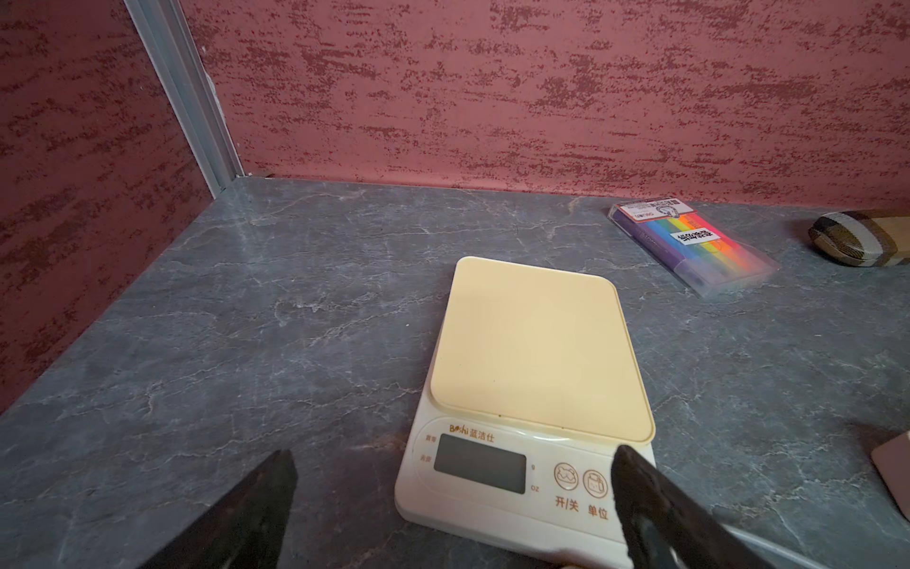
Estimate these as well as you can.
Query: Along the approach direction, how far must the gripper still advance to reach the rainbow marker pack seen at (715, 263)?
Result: 0.221 meters
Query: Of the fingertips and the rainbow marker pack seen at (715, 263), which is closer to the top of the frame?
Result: The rainbow marker pack seen at (715, 263)
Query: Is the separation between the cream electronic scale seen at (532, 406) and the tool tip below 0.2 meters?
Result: Yep
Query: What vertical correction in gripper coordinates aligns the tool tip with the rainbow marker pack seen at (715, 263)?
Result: Down by 0.037 meters
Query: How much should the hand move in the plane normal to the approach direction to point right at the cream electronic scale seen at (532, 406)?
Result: Right by 0.045 meters / down by 0.050 meters
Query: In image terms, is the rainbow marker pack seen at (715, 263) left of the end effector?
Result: Nope
